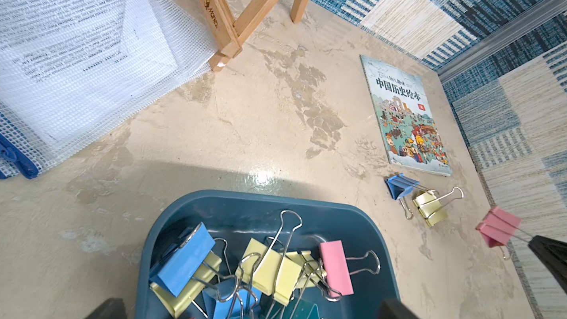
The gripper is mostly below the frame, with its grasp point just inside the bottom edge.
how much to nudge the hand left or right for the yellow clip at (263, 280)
Right: 0.7 centimeters.
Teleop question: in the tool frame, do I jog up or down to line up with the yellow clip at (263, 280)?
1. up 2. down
2
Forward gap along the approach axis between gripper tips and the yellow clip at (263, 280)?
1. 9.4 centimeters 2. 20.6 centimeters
1
